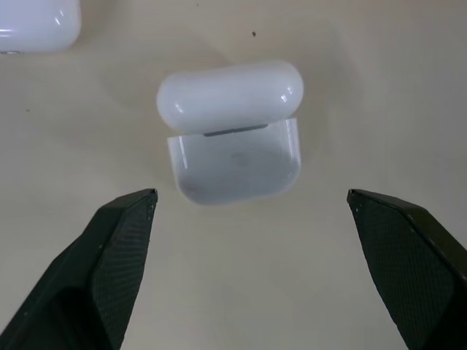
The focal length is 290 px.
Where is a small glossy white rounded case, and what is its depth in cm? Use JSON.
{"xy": [237, 154], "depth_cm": 10.7}
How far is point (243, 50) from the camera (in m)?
0.122
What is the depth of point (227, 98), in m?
0.091
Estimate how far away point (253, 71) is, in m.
0.092
